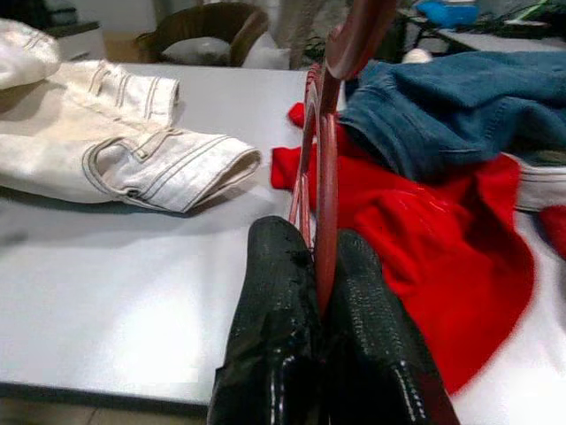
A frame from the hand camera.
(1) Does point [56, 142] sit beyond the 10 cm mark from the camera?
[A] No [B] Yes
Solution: [B] Yes
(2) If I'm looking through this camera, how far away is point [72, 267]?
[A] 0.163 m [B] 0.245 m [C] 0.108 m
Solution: [B] 0.245 m
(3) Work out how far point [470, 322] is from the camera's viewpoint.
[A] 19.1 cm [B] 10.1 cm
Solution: [A] 19.1 cm
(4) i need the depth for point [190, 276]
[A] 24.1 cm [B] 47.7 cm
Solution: [A] 24.1 cm
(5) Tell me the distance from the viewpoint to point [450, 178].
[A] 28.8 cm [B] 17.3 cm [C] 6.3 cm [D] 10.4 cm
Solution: [A] 28.8 cm
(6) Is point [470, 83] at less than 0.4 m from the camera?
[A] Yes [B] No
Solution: [A] Yes
